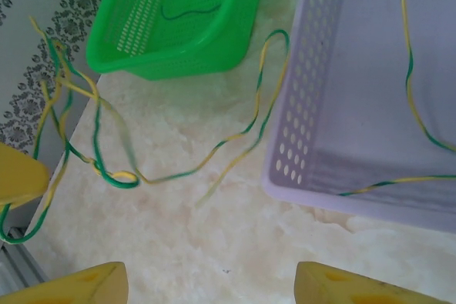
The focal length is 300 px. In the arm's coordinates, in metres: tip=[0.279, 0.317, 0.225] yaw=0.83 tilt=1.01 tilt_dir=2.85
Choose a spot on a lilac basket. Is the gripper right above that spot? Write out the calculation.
Lilac basket: pixel (345, 134)
Where the gripper would land: (355, 286)
Offset right in the picture ≈ 0.018 m (measured in the arm's xy plane; from this camera angle, the point appears left of the landing spot)
Offset up in the picture ≈ 0.137 m
Picture right, in the arm's axes = (cos(yaw), sin(yaw)) = (cos(0.83), sin(0.83)) = (0.675, 0.738)
Picture up, in the arm's axes = (-sin(yaw), cos(yaw)) = (-0.738, 0.675)
Move = offset right × picture right + offset up × picture up = 0.018 × (0.675, 0.738) + 0.137 × (-0.738, 0.675) = (-0.089, 0.106) m
New position = tip + move = (0.279, 0.317) + (-0.089, 0.106) = (0.190, 0.423) m
Distance to move = √((-0.089)² + 0.106²) = 0.138 m
Lined up (within 0.02 m)? 0.138 ≥ 0.02, so no
